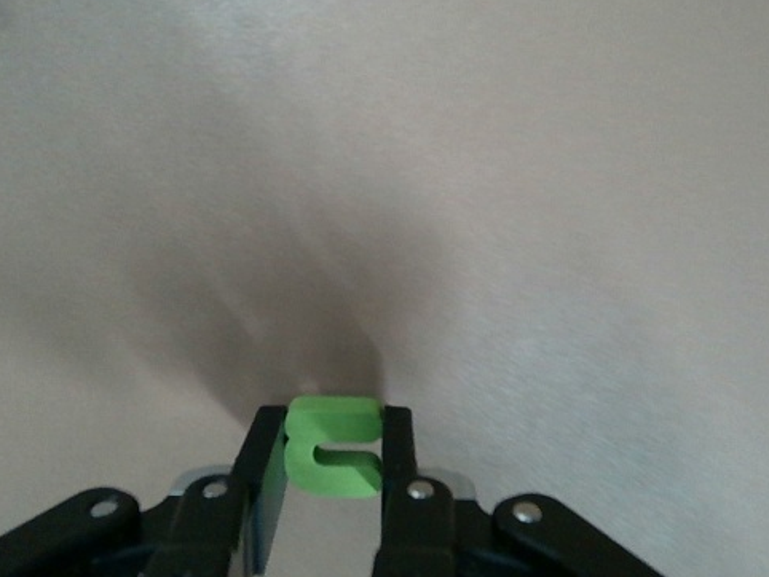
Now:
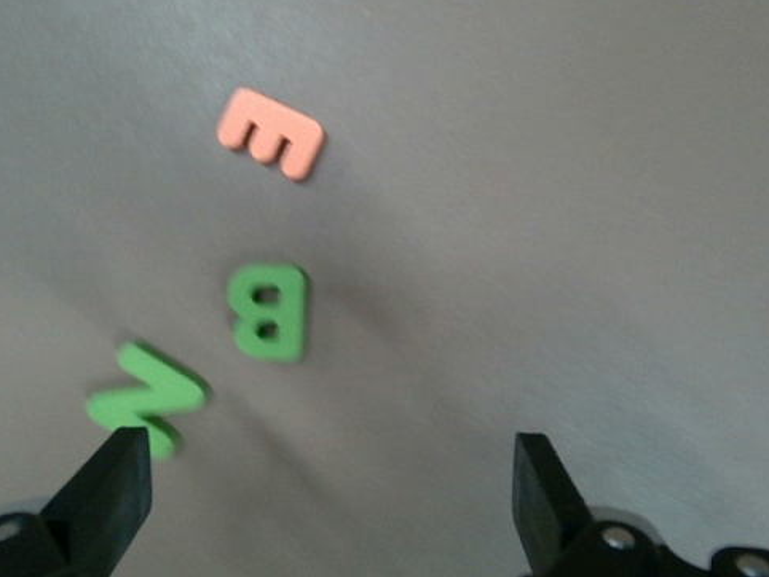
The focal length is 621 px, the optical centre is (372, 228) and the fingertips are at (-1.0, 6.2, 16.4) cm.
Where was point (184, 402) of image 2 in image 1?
out of view
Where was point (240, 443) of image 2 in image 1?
[58, 7]
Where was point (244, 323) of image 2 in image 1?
out of view
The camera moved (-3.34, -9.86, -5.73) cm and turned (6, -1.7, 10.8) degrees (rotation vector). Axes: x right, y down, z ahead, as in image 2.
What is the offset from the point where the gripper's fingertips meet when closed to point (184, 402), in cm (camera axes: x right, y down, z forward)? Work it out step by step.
Same point in image 1: out of view, so can't triangulate
Depth ≈ 20.7 cm
Right of the camera = (x - centre x) * depth / focal length = (184 - 372) * 20.7 / 621 = -6.3 cm
Down from the camera = (y - centre y) * depth / focal length = (402 - 228) * 20.7 / 621 = 5.8 cm
Offset = (right, down, depth) - fingertips = (-6.3, 5.8, 20.7) - (-1.0, 6.2, 16.4) = (-5.3, -0.4, 4.3) cm
Would closing now pinch that exact spot? no
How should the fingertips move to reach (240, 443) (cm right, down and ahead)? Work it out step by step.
Same point in image 1: (58, 7)
Lens distortion: small
Corrected for the turn = (58, 7) rotated by (-6, 1.7, -10.8) degrees = (60, 138)
Shift in y = 138 - 443 = -305 px
Pixels from centre = 138 - 228 = -90 px
Depth = (focal length * move down - pixels from centre * move ahead) / shift = (621 * (-9.86) - (-90) * (-5.73)) / (-305) = (-6123.06 - 515.7) / (-305) = -6638.76 / (-305) = 21.8 cm
Right of the camera = (x - centre x) * depth / focal length = (240 - 372) * 21.8 / 621 = -4.6 cm
Down from the camera = (y - centre y) * depth / focal length = (443 - 228) * 21.8 / 621 = 7.5 cm
Offset = (right, down, depth) - fingertips = (-4.6, 7.5, 21.8) - (-1.0, 6.2, 16.4) = (-3.6, 1.3, 5.4) cm
Would closing now pinch that exact spot? no
